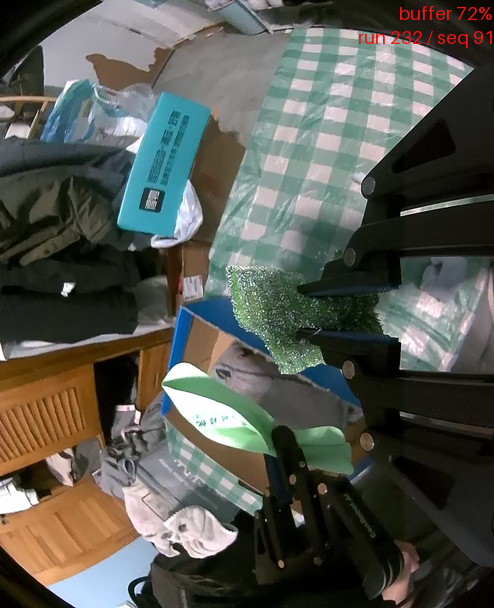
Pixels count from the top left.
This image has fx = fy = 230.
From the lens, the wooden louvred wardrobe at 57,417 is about 55 centimetres away.
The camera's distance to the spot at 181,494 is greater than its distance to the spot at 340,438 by 35 centimetres.
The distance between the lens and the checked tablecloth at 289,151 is 30 centimetres.
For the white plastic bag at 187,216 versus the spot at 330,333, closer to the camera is the spot at 330,333.
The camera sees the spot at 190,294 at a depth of 74 centimetres.
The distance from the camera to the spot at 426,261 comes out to 23 centimetres.
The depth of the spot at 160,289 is 84 centimetres.
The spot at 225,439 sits 18 centimetres from the camera.
